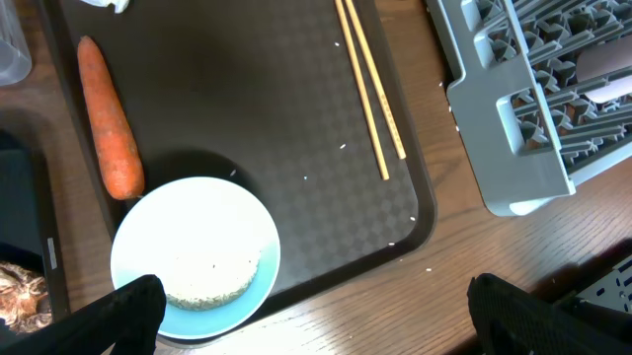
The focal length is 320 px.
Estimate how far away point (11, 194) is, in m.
0.244
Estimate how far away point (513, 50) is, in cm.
30.3
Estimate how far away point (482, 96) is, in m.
0.342
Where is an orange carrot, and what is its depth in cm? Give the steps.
Position in the image: (115, 144)
Endpoints: (92, 41), (128, 198)
Size in the image = sqrt((128 - 92)^2 + (198 - 41)^2) = 161 px
True size: about 13.4 cm
Distance = focal length * true size / size in the image = 320 * 13.4 / 161 = 26.6 cm
